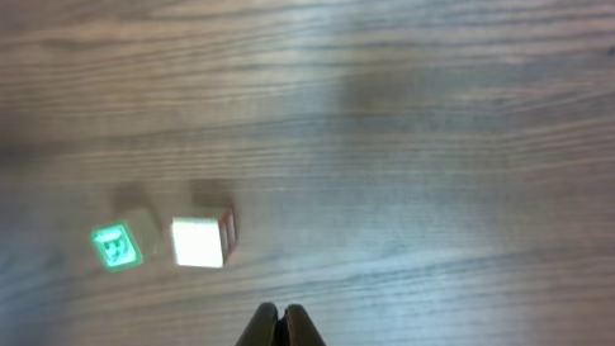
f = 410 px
### Give the 3D distance separating the spot at 180,330 and the spot at 109,194.
Straight line: 11.9 cm.

### What distance is the spot at 225,242 from the camera at?
Close to 25.7 cm.

### Would you say the spot at 109,194 lies more than 10 cm from where the camera is? Reply YES or NO.
YES

### From this vantage point, how far off is the spot at 180,330?
Approximately 31.4 cm.

### How far is the spot at 225,242 away from the spot at 320,107?
My estimate is 10.3 cm.

